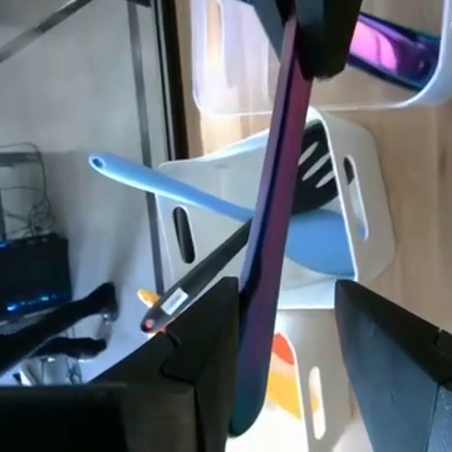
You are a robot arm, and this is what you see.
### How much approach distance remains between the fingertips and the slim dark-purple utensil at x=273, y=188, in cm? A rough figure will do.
1 centimetre

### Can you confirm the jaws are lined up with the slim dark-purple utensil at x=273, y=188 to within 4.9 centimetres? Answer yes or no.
Yes

